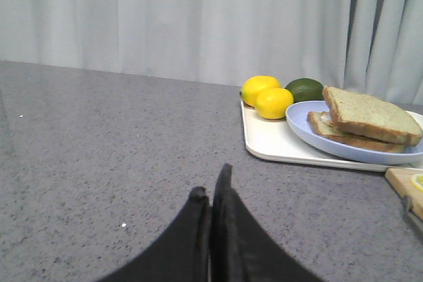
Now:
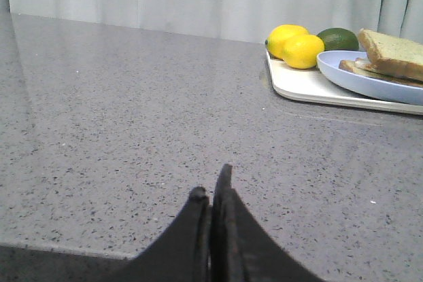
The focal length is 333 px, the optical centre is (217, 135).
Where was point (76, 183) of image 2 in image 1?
[60, 276]
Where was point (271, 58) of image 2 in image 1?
[245, 106]
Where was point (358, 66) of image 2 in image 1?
[323, 121]
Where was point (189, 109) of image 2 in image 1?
[166, 176]
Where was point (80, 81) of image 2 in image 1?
[63, 147]
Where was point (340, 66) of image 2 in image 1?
[307, 119]
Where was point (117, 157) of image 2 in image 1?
[97, 242]
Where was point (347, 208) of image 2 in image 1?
out of view
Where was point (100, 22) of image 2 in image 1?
[83, 67]
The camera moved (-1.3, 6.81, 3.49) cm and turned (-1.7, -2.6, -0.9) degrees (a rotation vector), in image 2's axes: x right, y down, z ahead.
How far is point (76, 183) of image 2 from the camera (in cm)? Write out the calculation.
In image 1: (60, 276)
Lens distortion: small
With the camera's turn undone = (60, 276) rotated by (1.7, 2.6, 0.9) degrees = (78, 260)
Shift in y = 260 - 183 = 77 px
Pixels from centre = 260 - 135 = 125 px
Depth = (focal length × move down - pixels from centre × move ahead) / shift = (333 × 6.81 - 125 × 3.49) / 77 = (2267.73 - 436.25) / 77 = 1831.48 / 77 = 23.8 cm
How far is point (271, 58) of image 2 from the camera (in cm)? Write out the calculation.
In image 1: (245, 106)
Lens distortion: small
With the camera's turn undone = (245, 106) rotated by (1.7, 2.6, 0.9) degrees = (261, 96)
Shift in y = 96 - 58 = 38 px
Pixels from centre = 96 - 135 = -39 px
Depth = (focal length × move down - pixels from centre × move ahead) / shift = (333 × 6.81 - (-39) × 3.49) / 38 = (2267.73 - (-136.11)) / 38 = 2403.84 / 38 = 63.3 cm
